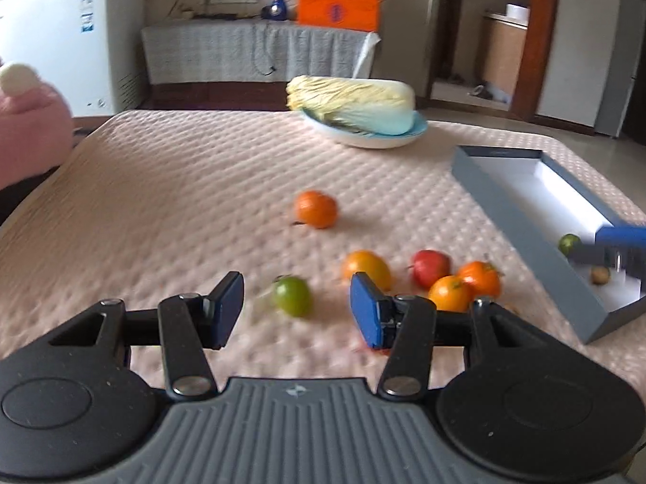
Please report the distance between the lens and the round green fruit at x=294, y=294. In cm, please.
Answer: 24.3
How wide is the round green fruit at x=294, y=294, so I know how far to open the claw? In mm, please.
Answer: 28
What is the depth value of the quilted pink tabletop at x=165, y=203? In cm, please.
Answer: 35.9
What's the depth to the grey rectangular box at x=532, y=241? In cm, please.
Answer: 29.2
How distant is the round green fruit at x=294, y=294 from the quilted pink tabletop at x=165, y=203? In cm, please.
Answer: 19.0
